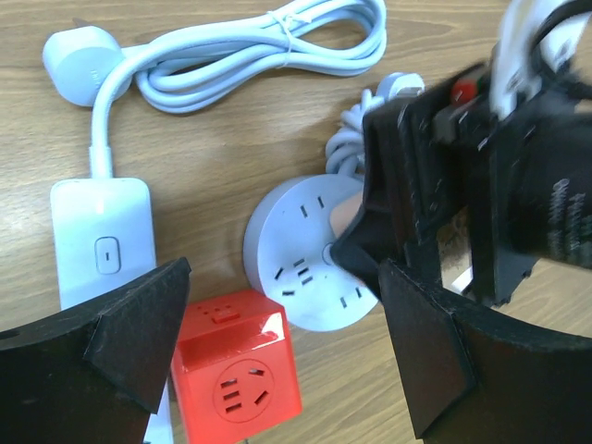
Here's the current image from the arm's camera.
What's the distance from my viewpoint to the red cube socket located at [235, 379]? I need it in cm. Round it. About 17 centimeters.
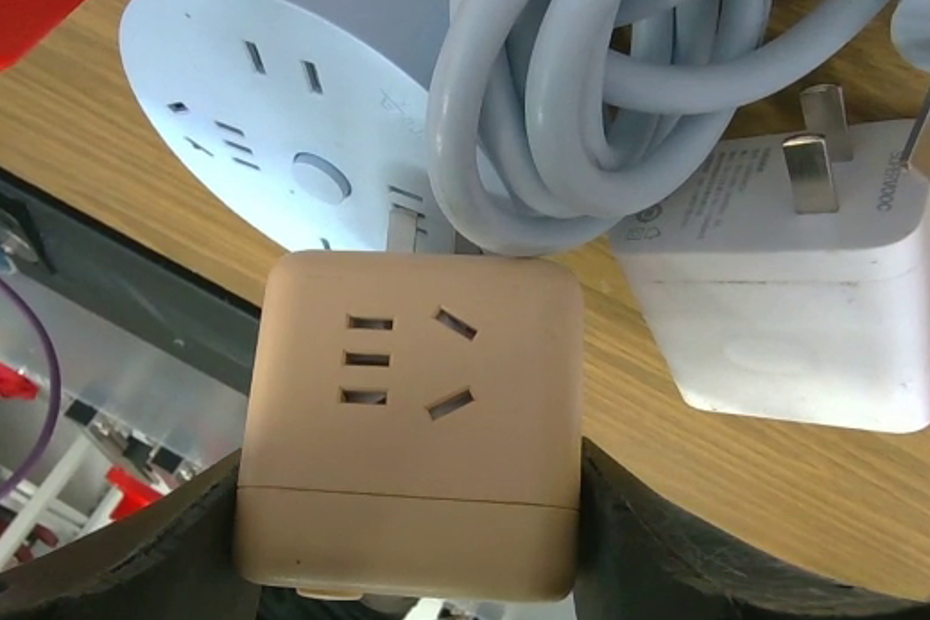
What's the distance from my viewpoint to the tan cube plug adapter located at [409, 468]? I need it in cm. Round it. About 12 centimeters.
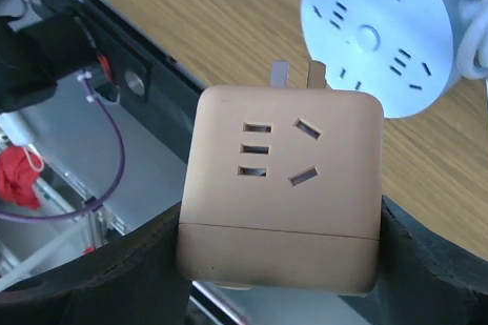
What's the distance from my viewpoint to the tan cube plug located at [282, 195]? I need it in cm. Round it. About 12 centimeters.
